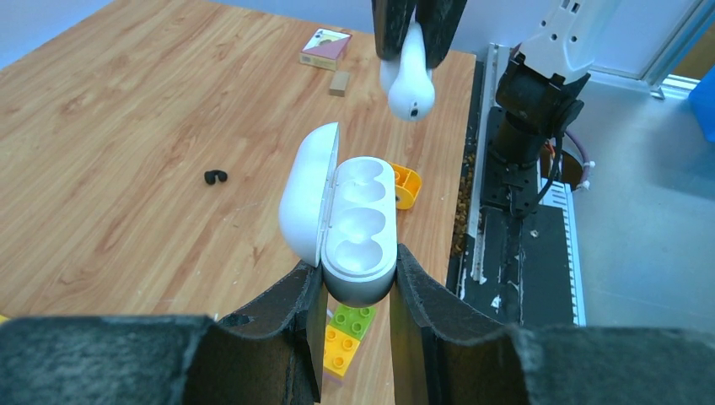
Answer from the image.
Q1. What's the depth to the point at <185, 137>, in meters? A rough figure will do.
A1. 0.49

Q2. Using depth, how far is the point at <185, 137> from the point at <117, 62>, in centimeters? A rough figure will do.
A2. 23

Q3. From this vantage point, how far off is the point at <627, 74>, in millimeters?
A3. 662

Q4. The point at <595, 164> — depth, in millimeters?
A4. 517

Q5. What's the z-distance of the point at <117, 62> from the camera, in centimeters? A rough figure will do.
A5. 58

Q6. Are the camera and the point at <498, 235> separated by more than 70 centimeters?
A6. No.

